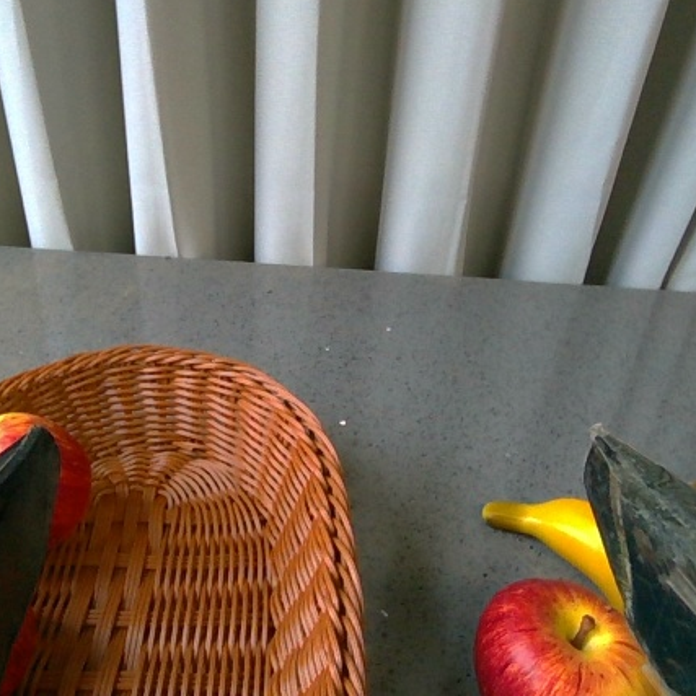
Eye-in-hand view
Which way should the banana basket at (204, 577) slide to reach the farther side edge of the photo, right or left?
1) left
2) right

2)

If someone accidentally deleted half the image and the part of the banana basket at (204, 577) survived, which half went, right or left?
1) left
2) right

2)

